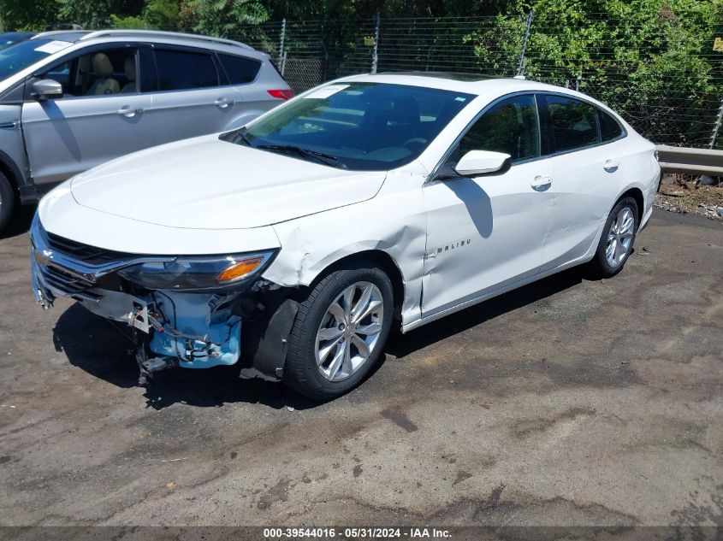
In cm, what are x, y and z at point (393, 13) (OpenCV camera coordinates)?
(68, -555, 1573)

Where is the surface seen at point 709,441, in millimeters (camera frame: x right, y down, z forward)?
(1920, 944, 4023)

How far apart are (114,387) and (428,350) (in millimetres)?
2001

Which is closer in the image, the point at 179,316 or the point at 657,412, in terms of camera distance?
the point at 179,316

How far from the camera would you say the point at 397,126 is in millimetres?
4730

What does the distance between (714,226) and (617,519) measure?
6.31 metres

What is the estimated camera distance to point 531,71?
12.6 m

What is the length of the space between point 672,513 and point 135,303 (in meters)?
2.76

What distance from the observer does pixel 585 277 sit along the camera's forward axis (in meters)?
6.55

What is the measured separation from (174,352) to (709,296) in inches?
187

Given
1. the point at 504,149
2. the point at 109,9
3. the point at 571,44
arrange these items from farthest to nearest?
the point at 109,9 > the point at 571,44 > the point at 504,149

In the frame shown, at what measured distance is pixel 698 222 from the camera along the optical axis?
8.75 metres

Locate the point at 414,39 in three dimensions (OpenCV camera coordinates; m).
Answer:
(1.06, -4.60, 14.53)

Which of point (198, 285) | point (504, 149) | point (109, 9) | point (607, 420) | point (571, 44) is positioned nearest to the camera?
point (198, 285)

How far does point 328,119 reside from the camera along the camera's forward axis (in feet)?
16.5

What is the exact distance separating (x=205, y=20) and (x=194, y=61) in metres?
11.4

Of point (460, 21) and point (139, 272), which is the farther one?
point (460, 21)

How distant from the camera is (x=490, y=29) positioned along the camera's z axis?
1334cm

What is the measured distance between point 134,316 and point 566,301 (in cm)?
368

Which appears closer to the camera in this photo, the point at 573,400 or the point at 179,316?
the point at 179,316

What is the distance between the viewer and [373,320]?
424 centimetres

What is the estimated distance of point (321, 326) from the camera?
3.89 metres

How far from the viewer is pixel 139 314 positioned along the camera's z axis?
3.62 m
